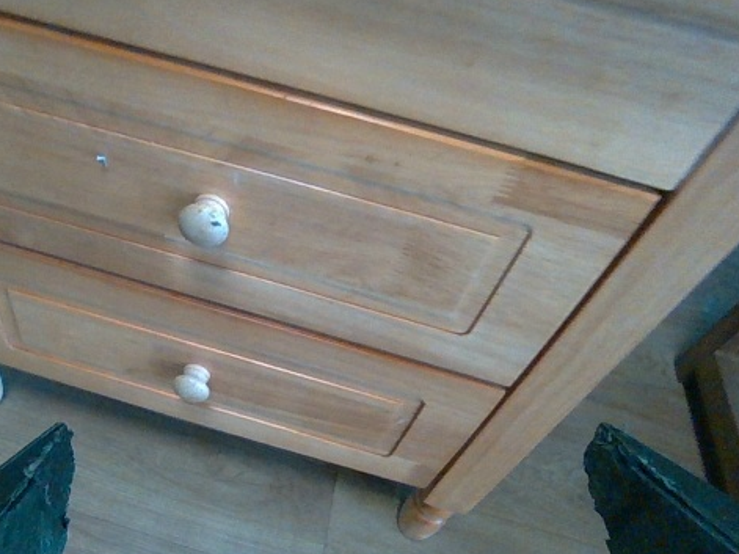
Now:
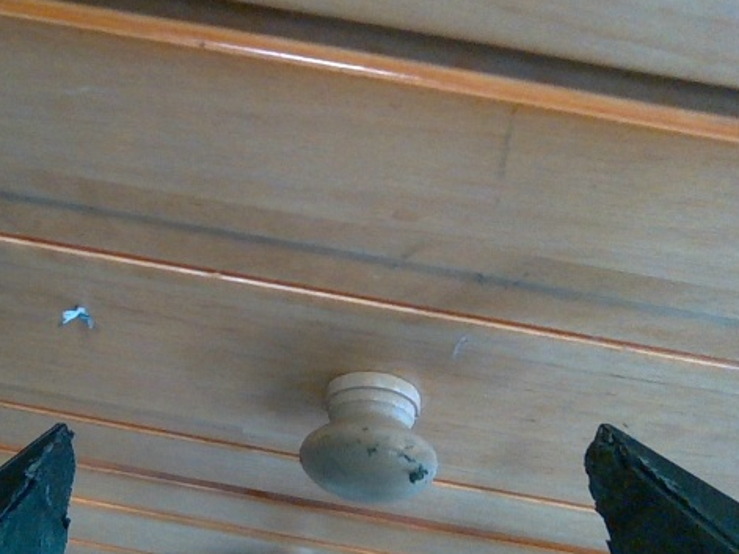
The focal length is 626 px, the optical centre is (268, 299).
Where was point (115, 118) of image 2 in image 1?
[122, 82]
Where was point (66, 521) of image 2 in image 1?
on the gripper
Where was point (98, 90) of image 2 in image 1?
[118, 73]
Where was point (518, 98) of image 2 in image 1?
[225, 84]
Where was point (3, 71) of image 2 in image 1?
[94, 65]
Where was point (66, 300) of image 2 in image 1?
[98, 153]
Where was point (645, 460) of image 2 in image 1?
on the gripper
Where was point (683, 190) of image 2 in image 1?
[274, 114]
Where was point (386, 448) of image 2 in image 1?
[206, 214]
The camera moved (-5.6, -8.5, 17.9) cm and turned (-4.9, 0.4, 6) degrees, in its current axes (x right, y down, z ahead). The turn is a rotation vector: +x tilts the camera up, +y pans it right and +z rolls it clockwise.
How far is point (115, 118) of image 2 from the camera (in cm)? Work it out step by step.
Same point in image 1: (122, 82)
Lens distortion: small
With the camera's turn undone = (122, 82) rotated by (4.9, -0.4, -6) degrees = (87, 37)
Shift in y = 37 - 118 = -81 px
Pixels from centre = 37 - 299 = -262 px
Depth = (focal length × move down - pixels from centre × move ahead) / shift = (626 × (-8.5) - (-262) × 17.9) / (-81) = (-5321 - (-4689.8)) / (-81) = -631.2 / (-81) = 7.8 cm
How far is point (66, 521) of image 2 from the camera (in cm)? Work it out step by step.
Same point in image 1: it moves with the camera, so can't triangulate
Depth by eye ≈ 9.6 cm
